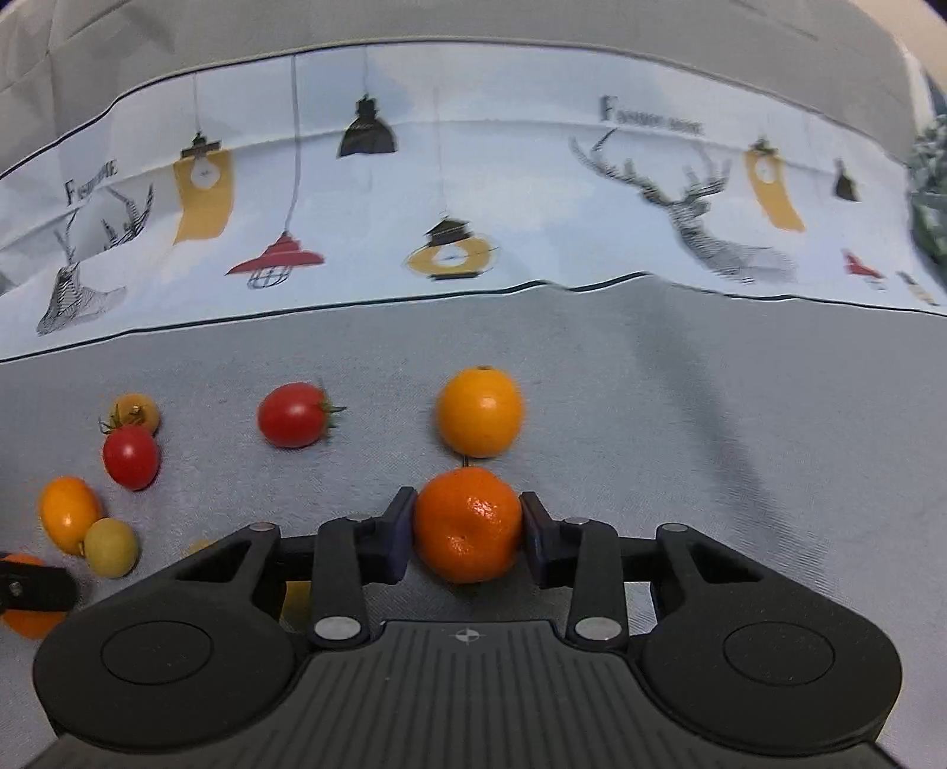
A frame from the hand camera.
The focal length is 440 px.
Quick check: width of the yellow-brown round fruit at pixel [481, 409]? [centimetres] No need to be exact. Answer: The width across the yellow-brown round fruit at pixel [481, 409] works out to 4 cm.
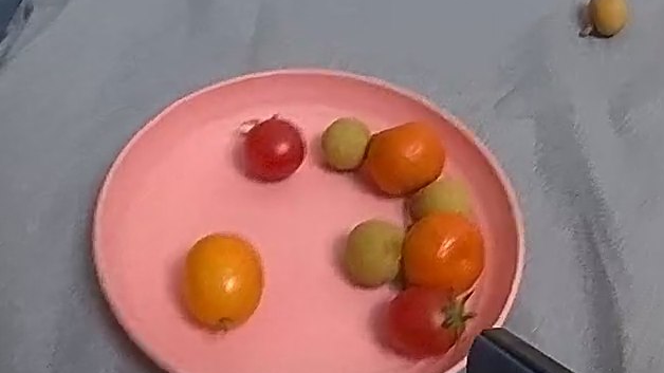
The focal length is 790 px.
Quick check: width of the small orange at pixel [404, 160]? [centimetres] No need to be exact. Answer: The width across the small orange at pixel [404, 160] works out to 4 cm.
